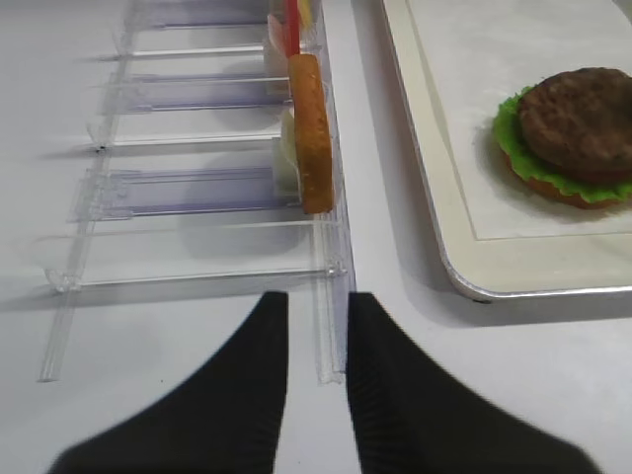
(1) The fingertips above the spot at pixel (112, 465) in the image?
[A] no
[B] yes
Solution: B
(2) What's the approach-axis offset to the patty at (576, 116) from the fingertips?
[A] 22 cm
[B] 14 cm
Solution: A
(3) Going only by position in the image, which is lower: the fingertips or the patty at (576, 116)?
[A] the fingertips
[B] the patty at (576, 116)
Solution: A
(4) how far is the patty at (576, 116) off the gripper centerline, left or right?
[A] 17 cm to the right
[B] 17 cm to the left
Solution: A
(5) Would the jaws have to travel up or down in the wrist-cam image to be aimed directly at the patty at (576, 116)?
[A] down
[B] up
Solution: B
